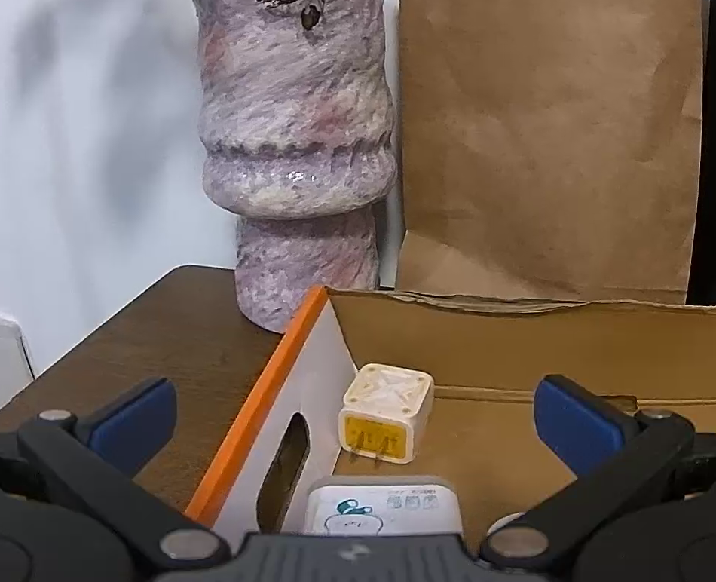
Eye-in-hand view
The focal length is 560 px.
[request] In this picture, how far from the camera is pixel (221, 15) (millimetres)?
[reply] 295 millimetres.
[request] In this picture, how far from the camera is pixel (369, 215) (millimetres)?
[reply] 396 millimetres.
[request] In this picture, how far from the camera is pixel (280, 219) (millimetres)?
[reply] 345 millimetres.
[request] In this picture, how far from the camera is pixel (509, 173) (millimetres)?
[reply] 347 millimetres.
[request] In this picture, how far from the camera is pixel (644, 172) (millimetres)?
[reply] 313 millimetres.
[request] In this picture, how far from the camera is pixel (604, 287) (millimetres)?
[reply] 344 millimetres.
